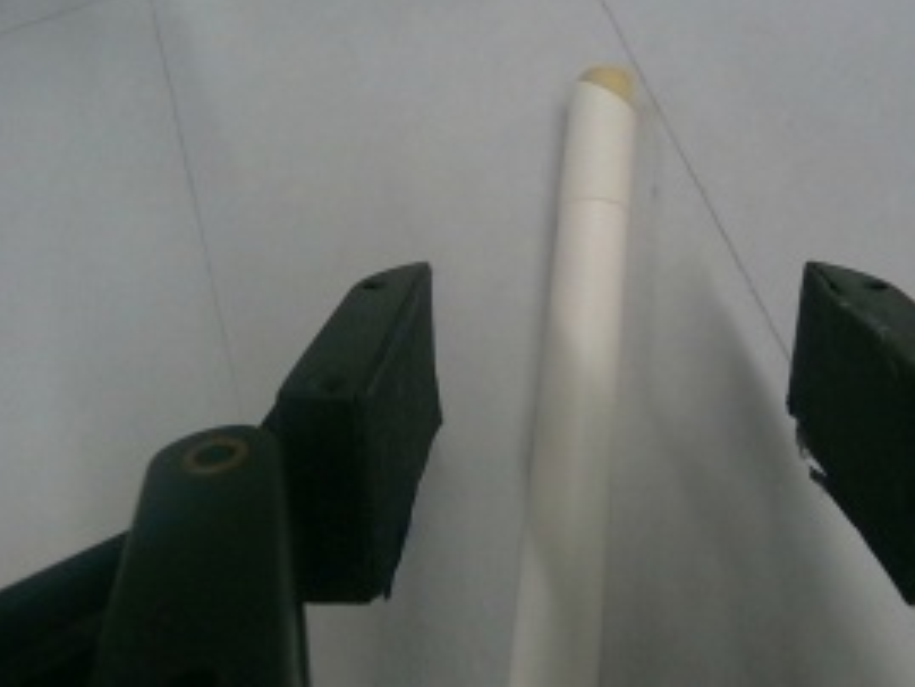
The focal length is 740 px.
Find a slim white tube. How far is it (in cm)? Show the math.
Pixel: (562, 545)
Edge pixels: (542, 375), (617, 381)
Apparent size = √((617 - 542)² + (381 - 375)²) = 75 px
Real size ≈ 1.2 cm
Depth = focal length · real size / apparent size = 740 · 1.2 / 75 = 11.8 cm
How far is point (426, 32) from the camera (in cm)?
15.6
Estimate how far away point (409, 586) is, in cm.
11.7
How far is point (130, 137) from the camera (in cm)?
15.2
